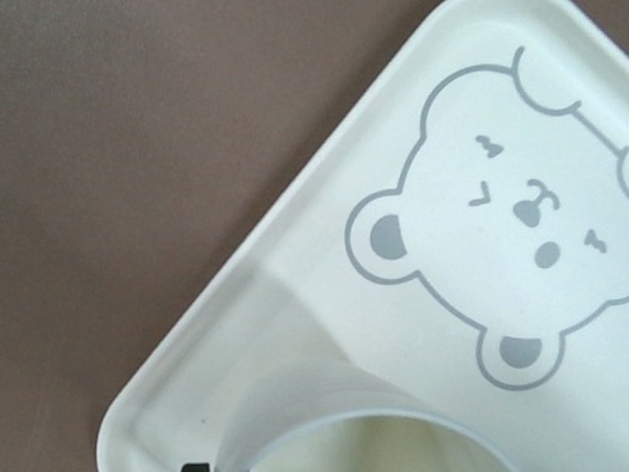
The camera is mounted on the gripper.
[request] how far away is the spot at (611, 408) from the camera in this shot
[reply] 0.225m
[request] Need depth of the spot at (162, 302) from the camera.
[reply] 0.203m
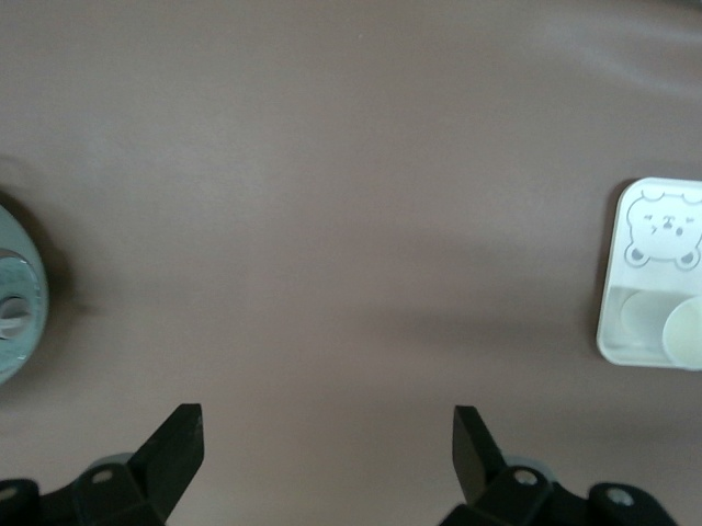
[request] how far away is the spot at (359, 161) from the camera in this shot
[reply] 0.474m
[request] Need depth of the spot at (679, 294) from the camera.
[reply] 0.507m
